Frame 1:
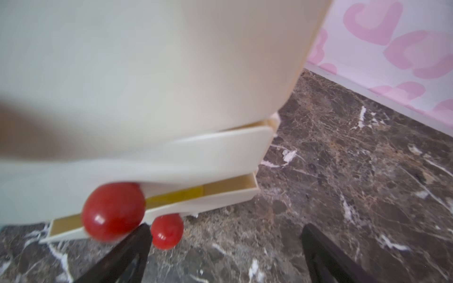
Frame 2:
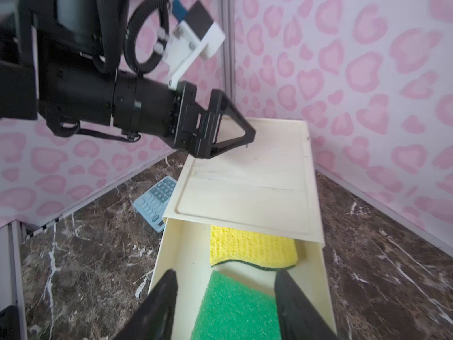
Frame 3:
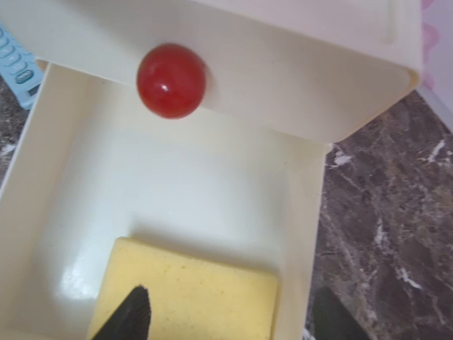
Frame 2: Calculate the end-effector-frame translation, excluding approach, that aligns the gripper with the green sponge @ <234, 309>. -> I'd say 0.4 inches to the right and 5.3 inches down.
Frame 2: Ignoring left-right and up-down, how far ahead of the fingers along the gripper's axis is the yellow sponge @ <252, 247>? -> About 4.5 inches along the axis.
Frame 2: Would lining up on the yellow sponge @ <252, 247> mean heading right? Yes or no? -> yes
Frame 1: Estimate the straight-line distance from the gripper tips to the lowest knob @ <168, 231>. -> Estimated at 2.8 inches.
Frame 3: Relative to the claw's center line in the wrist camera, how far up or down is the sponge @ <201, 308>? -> A correction of 3.7 inches down.
